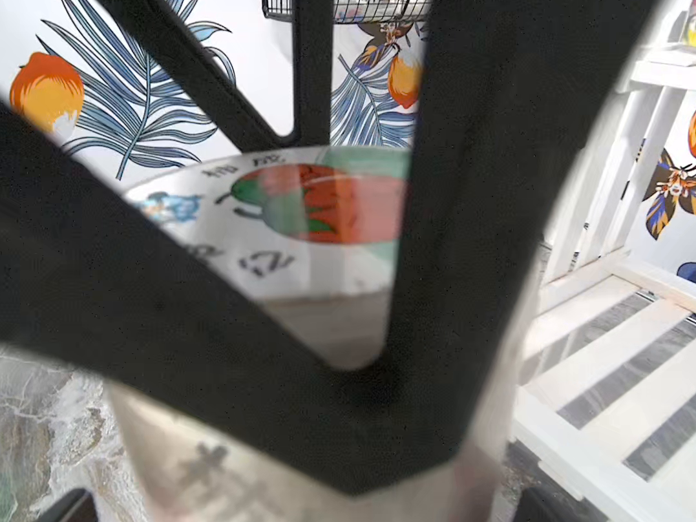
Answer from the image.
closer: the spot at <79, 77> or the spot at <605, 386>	spot at <605, 386>
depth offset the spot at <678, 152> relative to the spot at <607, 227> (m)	0.241
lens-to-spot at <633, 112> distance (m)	0.277
